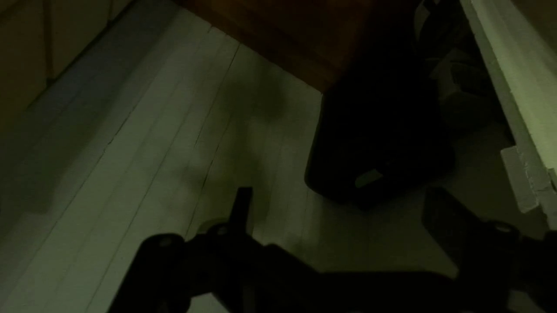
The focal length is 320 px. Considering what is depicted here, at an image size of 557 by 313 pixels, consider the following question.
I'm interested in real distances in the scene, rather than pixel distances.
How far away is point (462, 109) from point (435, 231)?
1079 mm

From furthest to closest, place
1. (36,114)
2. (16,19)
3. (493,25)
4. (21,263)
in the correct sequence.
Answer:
(36,114)
(21,263)
(493,25)
(16,19)

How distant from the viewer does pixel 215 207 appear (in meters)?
1.05

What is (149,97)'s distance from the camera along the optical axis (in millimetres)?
1101

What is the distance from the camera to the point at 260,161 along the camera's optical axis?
1245mm

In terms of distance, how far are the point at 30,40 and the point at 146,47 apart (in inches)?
26.10

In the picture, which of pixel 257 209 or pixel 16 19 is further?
pixel 257 209

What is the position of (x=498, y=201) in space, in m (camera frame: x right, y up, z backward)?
(0.643, -0.127, -0.946)

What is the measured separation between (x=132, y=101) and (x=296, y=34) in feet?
2.49

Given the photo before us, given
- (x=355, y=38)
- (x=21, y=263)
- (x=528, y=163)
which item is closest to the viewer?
(x=528, y=163)

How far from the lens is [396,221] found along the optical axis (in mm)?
1246

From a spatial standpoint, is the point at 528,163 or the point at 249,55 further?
the point at 249,55

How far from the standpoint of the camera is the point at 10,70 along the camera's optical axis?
553mm

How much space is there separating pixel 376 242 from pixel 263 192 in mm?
507

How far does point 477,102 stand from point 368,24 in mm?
555

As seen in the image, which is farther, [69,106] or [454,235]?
[69,106]

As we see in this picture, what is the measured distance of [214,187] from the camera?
3.555 feet

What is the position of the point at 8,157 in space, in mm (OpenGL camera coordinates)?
(-682, 3, -802)

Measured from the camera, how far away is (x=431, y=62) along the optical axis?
119.2cm

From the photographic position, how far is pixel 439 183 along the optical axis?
115.4cm

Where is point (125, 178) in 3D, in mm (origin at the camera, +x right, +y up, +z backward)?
(-452, -59, -932)

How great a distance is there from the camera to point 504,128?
40.25 inches

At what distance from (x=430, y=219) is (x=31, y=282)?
0.88 meters
